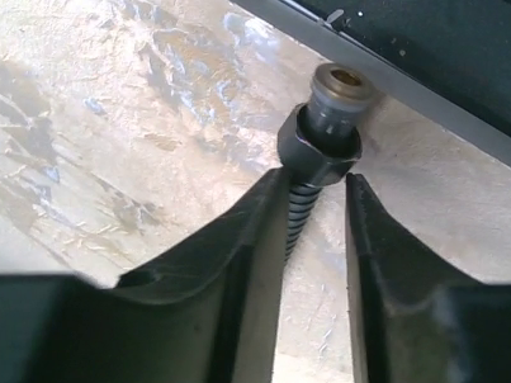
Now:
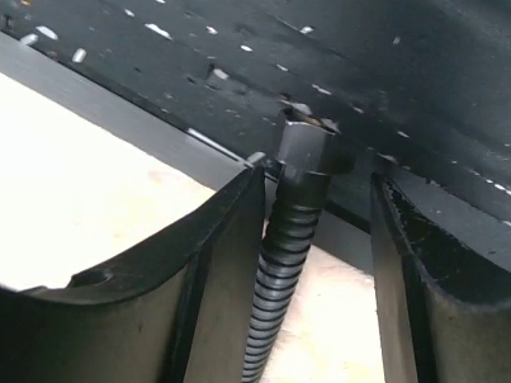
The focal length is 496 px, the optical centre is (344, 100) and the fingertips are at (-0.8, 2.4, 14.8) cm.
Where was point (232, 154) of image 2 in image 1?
[311, 14]
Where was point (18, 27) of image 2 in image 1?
out of view
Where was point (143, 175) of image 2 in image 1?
[228, 31]
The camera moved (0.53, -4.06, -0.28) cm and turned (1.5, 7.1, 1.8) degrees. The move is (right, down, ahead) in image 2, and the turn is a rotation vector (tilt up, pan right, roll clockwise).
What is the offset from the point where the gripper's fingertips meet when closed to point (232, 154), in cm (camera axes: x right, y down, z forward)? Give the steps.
Same point in image 1: (311, 14)
Lens distortion: small
Corrected for the turn = (311, 14) rotated by (-1.5, -7.1, -1.8) degrees = (246, 28)
Shift in y = 28 − 154 = -126 px
Pixels from centre = 28 − 100 = -72 px
Depth = (focal length × move down − pixels from centre × move ahead) / shift = (496 × (-4.06) − (-72) × (-0.28)) / (-126) = (-2013.76 − 20.16) / (-126) = -2033.92 / (-126) = 16.1 cm
Right of the camera = (x − centre x) × depth / focal length = (232 − 344) × 16.1 / 496 = -3.6 cm
Down from the camera = (y − centre y) × depth / focal length = (154 − 100) × 16.1 / 496 = 1.8 cm
Offset = (right, down, depth) − fingertips = (-3.6, 1.8, 16.1) − (-0.8, 2.4, 14.8) = (-2.8, -0.6, 1.3) cm
Would the fingertips close on that exact spot? maybe
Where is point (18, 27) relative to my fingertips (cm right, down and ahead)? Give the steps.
Same point in image 1: out of view, so can't triangulate
Estimated depth ≈ 15.8 cm
Right of the camera = (x − centre x) × depth / focal length = (18 − 344) × 15.8 / 496 = -10.4 cm
Down from the camera = (y − centre y) × depth / focal length = (27 − 100) × 15.8 / 496 = -2.3 cm
Offset = (right, down, depth) − fingertips = (-10.4, -2.3, 15.8) − (-0.8, 2.4, 14.8) = (-9.6, -4.7, 1.0) cm
Would the fingertips close on that exact spot? no
